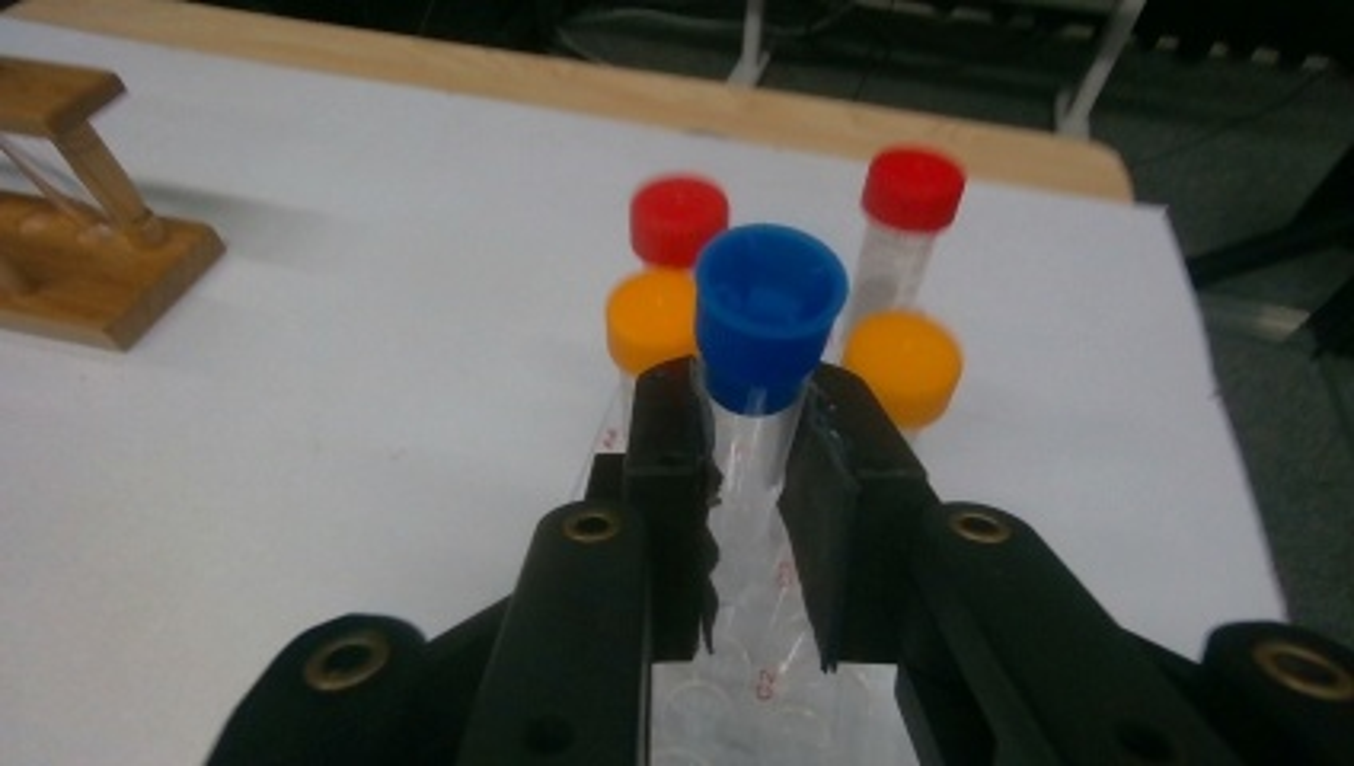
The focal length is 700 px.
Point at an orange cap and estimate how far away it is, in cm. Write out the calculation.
Position in the image: (905, 359)
Endpoints: (864, 319), (948, 403)
Size in the image = √((948 − 864)² + (403 − 319)²) = 119 px
Physical size ≈ 2.1 cm
Distance from the camera = focal length × physical size ÷ size in the image = 700 × 2.1 ÷ 119 = 12.4 cm
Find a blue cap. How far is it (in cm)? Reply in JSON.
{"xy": [768, 272], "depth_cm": 6.6}
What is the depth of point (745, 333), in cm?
6.2
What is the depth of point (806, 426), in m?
0.084
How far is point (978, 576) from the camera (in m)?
0.063
